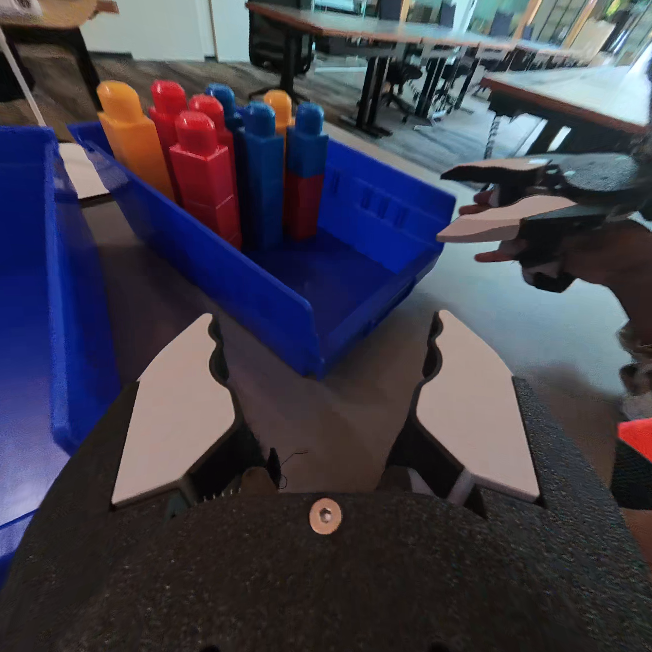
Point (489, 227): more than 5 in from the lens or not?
yes

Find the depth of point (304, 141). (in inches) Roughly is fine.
10 in

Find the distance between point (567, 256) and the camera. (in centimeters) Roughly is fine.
25 cm

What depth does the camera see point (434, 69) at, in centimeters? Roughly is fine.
311 cm

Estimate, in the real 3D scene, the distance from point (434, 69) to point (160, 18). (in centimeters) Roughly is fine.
326 cm

